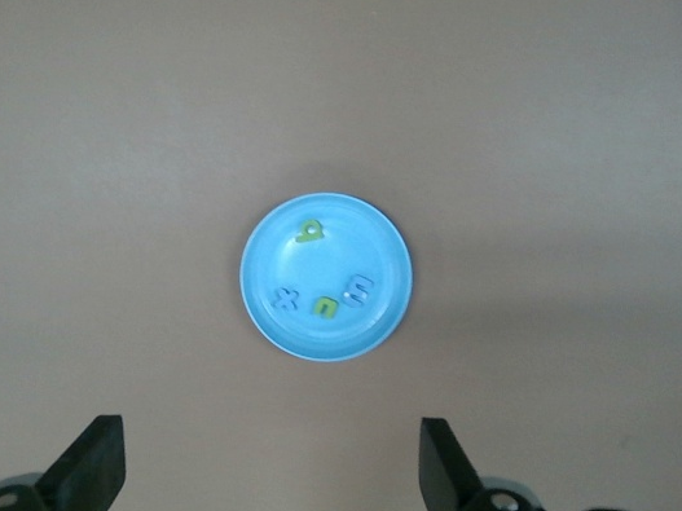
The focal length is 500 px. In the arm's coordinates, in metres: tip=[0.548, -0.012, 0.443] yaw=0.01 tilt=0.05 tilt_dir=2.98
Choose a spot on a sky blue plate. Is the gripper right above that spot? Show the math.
Sky blue plate: pixel (326, 260)
Spot straight below the gripper: (313, 278)
Error right in the image ≈ 0.015 m
Error up in the image ≈ 0.022 m
Image right, in the arm's axes = (cos(yaw), sin(yaw)) = (cos(0.01), sin(0.01)) = (1.000, 0.010)
Image up, in the arm's axes = (-sin(yaw), cos(yaw)) = (-0.010, 1.000)
Move = error right * image right + error up * image up = 0.015 * (1.000, 0.010) + 0.022 * (-0.010, 1.000) = (0.015, 0.022) m
Goal = tip + move = (0.548, -0.012) + (0.015, 0.022) = (0.563, 0.010) m
Distance to move = sqrt(0.015^2 + 0.022^2) = 0.027 m
Lined up (within 0.02 m)? 0.027 >= 0.02, so no
